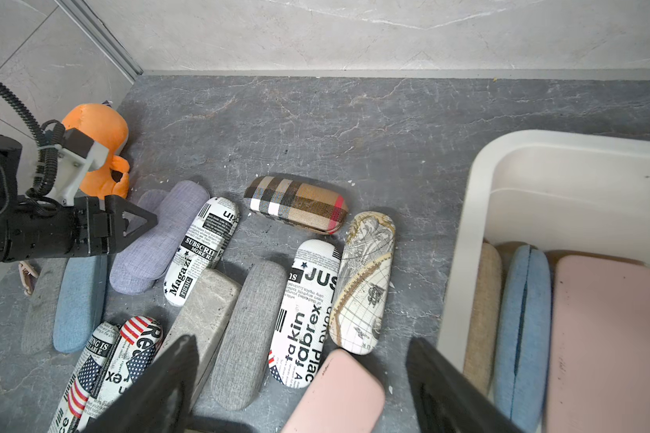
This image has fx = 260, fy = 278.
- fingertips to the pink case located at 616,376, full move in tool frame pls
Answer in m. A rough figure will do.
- Right: 0.24 m / down: 0.11 m / forward: 0.06 m
